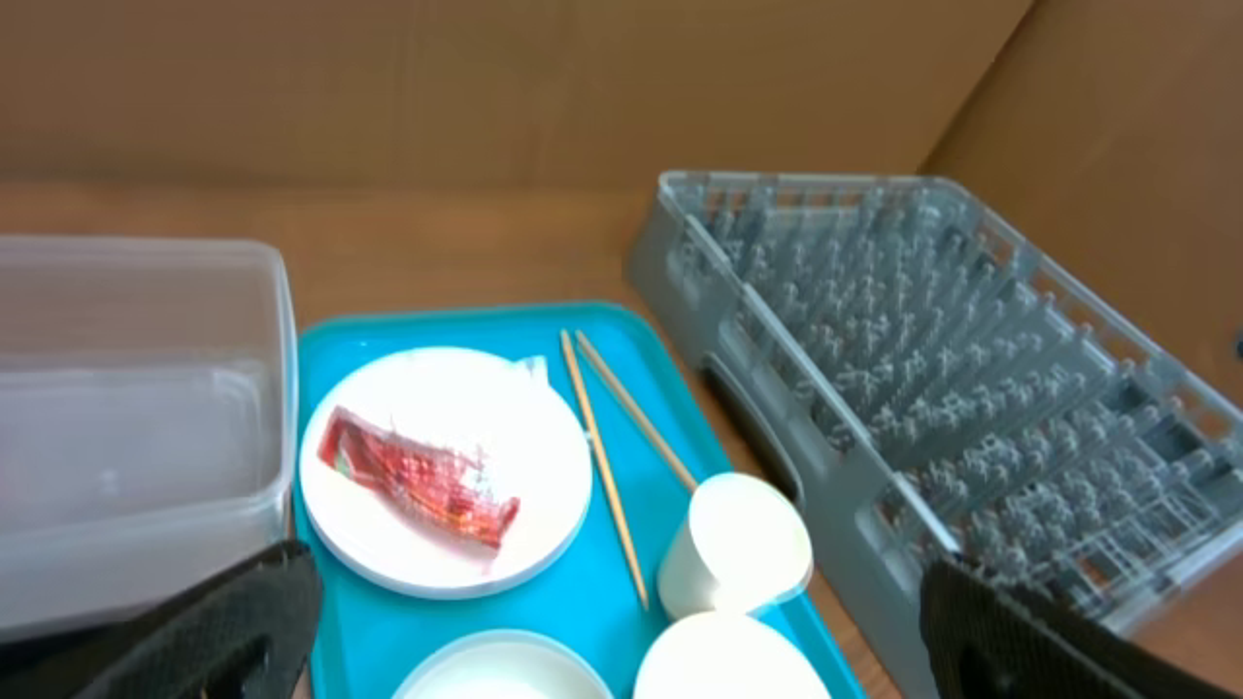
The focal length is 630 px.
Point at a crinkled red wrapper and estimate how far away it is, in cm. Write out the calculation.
Location: (434, 482)
Opposite edges: (322, 441), (515, 515)
Apparent span = √((515 − 322)² + (515 − 441)²) = 207 px
Physical span ≈ 12.9 cm
Depth = focal length × physical span / apparent span = 630 × 12.9 / 207 = 39.3 cm
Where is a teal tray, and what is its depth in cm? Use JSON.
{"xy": [385, 630], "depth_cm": 35.2}
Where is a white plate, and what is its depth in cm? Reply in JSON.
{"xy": [455, 397], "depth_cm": 46.8}
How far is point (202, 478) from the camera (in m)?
0.377
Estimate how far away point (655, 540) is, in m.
0.445
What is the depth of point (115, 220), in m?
0.496
